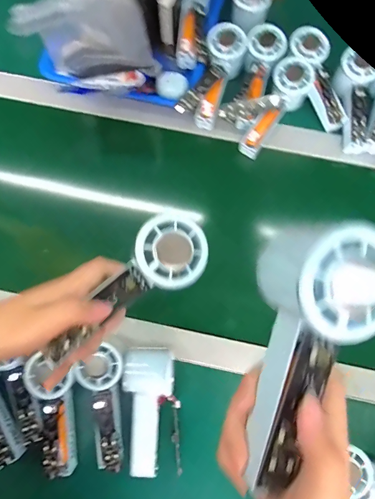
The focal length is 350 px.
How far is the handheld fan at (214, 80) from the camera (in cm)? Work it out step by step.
Endpoints: (238, 26), (194, 123)
True size ≈ 16.3 cm
Size in the image = √((238 - 194)² + (123 - 26)²) = 107 px
Distance = focal length × true size / size in the image = 350 × 16.3 / 107 = 53.3 cm
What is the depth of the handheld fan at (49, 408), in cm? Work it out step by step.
Endpoints: (39, 352), (68, 476)
True size ≈ 15.5 cm
Size in the image = √((68 - 39)² + (476 - 352)²) = 127 px
Distance = focal length × true size / size in the image = 350 × 15.5 / 127 = 42.7 cm
